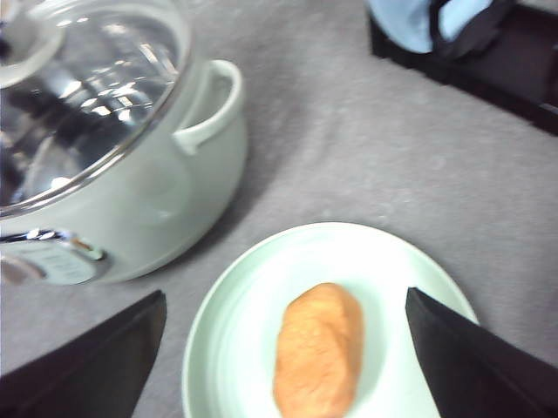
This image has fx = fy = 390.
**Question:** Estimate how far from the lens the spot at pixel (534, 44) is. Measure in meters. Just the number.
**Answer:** 0.378

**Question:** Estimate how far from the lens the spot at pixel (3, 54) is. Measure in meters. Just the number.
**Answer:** 0.260

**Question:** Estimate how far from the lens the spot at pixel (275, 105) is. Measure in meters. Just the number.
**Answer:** 0.432

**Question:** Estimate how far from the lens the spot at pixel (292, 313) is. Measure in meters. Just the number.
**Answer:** 0.254

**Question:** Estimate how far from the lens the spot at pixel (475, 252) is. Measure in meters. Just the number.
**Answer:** 0.300

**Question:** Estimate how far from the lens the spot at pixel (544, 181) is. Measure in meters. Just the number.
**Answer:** 0.315

